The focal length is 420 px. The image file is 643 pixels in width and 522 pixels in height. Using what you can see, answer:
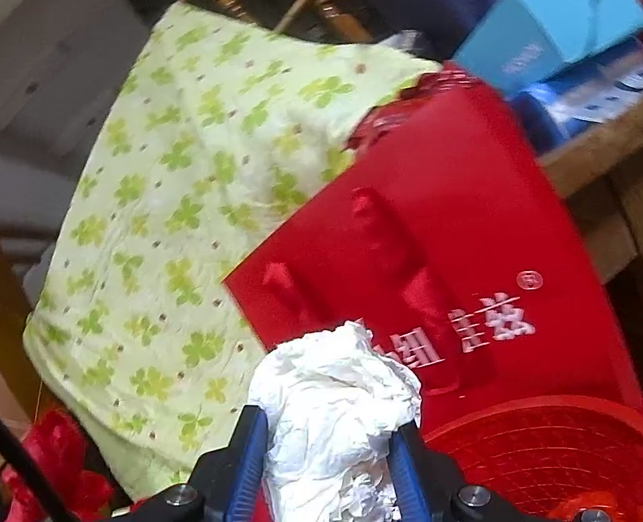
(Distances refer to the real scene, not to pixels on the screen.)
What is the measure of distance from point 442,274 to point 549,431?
0.134 m

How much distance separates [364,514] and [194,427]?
1.049 meters

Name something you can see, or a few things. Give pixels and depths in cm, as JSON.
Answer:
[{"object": "basket", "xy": [604, 466], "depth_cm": 18.0}, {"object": "tissue ball", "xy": [337, 442], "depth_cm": 10.8}]

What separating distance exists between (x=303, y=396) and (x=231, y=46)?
1153 millimetres

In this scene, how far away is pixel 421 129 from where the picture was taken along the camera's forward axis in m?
0.261

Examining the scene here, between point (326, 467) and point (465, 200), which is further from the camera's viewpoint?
point (465, 200)

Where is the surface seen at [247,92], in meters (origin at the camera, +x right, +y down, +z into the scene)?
(-0.173, -0.404, 0.917)

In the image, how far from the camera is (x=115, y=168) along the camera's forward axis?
1.226 m

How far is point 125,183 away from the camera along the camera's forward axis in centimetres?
121.6

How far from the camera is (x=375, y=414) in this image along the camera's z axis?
0.112 metres

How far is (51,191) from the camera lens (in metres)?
3.201

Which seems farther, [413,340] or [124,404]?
[124,404]

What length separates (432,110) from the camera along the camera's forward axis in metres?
0.251

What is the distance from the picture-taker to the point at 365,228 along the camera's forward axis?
30.6 cm

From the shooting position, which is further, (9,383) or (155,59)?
(155,59)

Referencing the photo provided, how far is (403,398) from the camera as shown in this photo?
11.6cm

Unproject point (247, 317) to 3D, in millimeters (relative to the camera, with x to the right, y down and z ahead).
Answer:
(-85, 66, 474)

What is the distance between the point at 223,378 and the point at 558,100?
3.367ft
